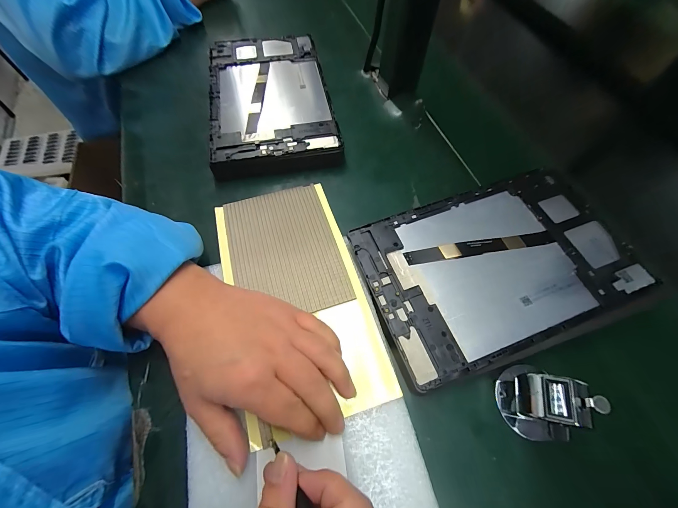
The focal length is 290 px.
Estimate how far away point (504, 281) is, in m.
0.255
